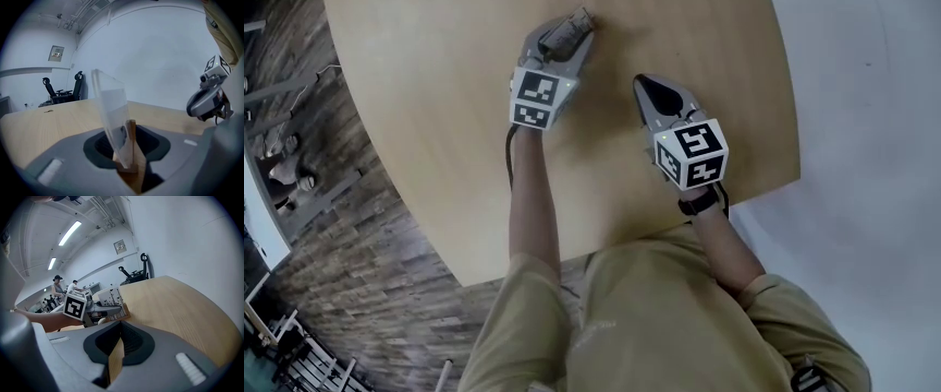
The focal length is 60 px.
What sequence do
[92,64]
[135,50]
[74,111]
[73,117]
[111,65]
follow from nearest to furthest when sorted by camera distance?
[73,117] → [74,111] → [135,50] → [111,65] → [92,64]

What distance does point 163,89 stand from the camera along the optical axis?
1.282ft

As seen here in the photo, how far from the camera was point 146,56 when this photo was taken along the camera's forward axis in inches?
16.63

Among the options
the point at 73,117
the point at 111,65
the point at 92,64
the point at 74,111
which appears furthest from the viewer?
the point at 92,64

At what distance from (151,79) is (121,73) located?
0.970 feet

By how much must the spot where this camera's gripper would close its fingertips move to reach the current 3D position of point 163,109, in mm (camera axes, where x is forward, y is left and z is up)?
(246, -267, -35)

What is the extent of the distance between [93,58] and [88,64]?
7.02 inches

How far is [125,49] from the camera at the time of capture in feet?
1.679

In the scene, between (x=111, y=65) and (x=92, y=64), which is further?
(x=92, y=64)

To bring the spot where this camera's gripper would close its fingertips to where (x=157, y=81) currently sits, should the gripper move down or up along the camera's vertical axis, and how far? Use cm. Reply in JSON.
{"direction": "up", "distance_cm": 17.1}

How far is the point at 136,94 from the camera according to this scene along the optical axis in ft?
1.671

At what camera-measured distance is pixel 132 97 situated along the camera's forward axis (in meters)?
0.535

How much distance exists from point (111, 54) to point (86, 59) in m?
0.755

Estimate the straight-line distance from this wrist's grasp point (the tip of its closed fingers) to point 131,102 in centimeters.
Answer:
39.0

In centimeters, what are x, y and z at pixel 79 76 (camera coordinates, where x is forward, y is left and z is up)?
(97.4, 91.7, 41.0)

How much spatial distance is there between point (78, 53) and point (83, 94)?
139.8 centimetres

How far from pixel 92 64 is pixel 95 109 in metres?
0.886

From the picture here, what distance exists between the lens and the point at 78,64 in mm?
1182

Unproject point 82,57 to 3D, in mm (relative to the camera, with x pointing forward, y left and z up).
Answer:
(1060, 1030, 966)

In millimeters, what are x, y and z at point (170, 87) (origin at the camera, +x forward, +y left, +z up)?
(361, -351, 67)

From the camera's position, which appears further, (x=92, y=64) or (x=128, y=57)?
(x=92, y=64)

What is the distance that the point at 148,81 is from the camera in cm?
44.5

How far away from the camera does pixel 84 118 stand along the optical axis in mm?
214

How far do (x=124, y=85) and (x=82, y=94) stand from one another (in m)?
1.043

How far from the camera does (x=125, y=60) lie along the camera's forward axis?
53.0 centimetres

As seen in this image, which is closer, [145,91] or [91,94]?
[145,91]

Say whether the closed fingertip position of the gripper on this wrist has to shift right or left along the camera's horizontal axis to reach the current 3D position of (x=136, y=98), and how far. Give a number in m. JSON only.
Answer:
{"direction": "right", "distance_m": 0.104}
